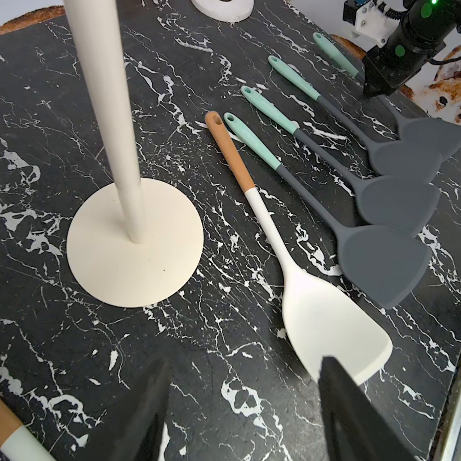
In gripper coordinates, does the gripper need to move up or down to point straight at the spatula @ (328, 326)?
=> down
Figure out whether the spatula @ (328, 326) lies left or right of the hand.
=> right
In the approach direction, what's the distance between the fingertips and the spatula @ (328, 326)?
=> approximately 15.2 cm
